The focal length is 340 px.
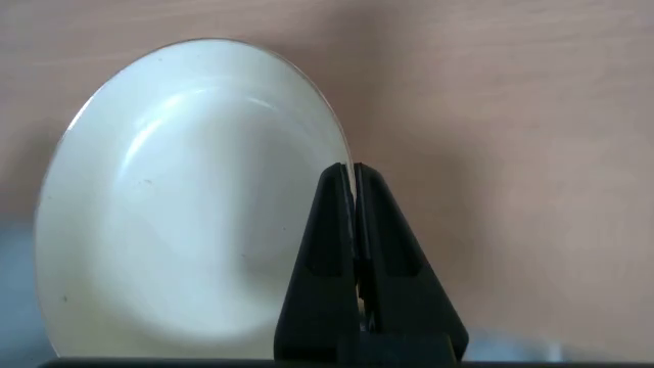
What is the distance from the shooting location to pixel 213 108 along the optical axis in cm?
17.4

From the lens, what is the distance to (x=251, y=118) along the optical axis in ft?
0.557
